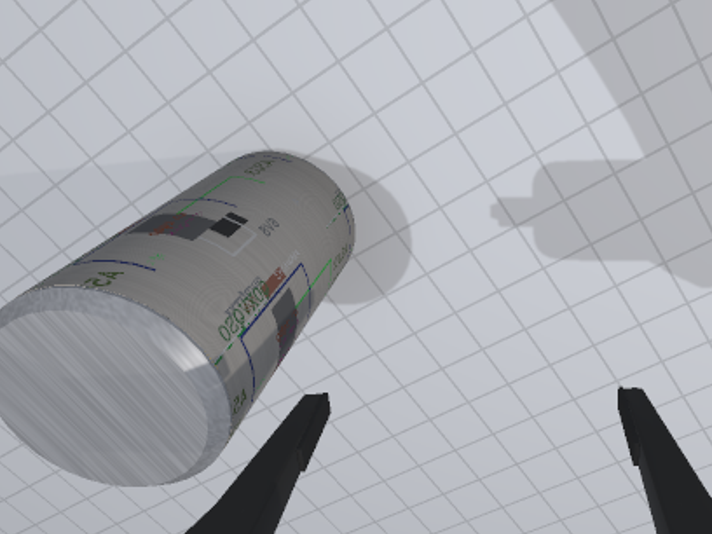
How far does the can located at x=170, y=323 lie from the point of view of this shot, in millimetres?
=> 163
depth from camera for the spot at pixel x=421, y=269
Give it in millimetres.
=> 271
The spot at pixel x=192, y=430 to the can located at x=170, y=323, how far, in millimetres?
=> 31
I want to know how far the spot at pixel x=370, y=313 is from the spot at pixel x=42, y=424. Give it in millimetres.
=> 138
